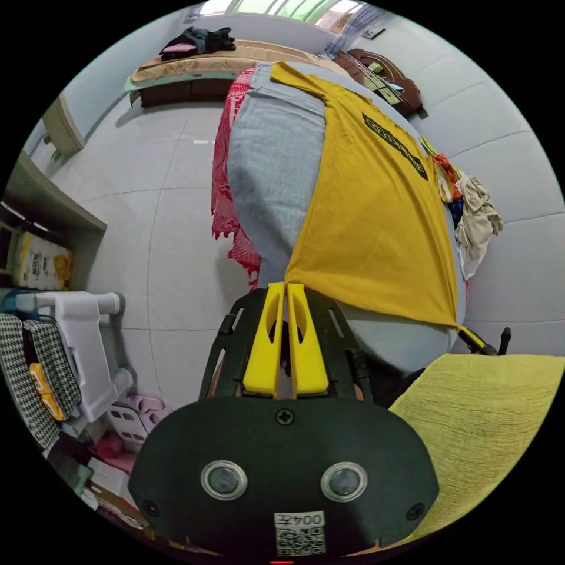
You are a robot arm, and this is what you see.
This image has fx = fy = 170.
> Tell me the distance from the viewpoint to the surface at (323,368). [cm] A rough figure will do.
7 centimetres
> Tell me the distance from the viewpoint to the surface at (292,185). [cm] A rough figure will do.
19 centimetres
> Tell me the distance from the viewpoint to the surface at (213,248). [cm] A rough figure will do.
90 centimetres
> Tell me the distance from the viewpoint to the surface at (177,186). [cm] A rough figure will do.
82 centimetres
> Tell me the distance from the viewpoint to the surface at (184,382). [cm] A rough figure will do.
80 centimetres
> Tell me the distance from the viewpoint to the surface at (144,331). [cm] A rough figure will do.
74 centimetres
